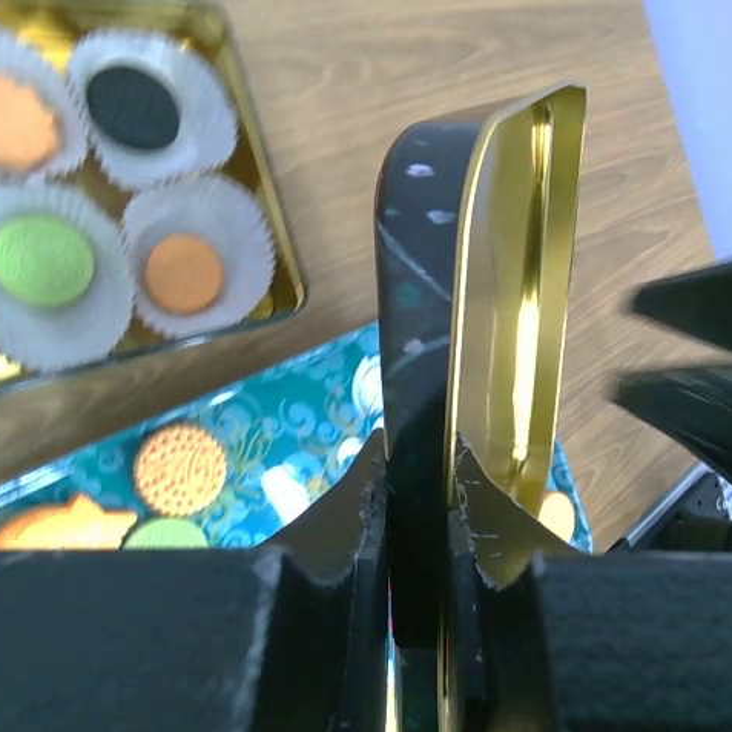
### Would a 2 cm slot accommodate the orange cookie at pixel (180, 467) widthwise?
No.

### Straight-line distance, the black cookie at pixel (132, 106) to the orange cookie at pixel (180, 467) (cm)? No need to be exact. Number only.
19

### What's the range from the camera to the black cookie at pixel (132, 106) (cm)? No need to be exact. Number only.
32

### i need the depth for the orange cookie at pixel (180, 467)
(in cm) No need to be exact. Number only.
32

